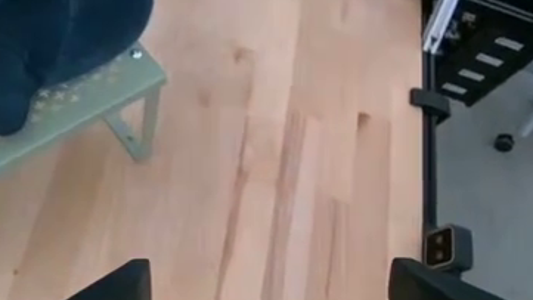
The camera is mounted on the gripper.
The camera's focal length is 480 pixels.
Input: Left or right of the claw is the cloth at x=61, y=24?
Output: For the cloth at x=61, y=24, it's left.
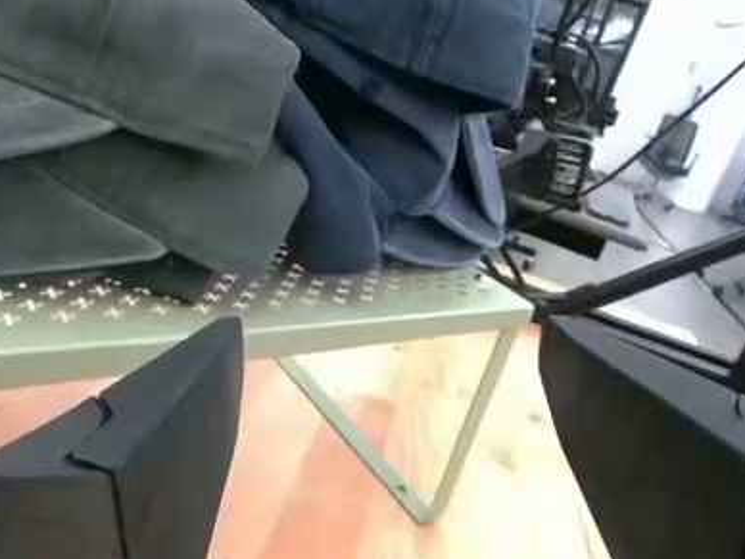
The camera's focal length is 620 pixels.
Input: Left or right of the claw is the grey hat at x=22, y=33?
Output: For the grey hat at x=22, y=33, it's left.
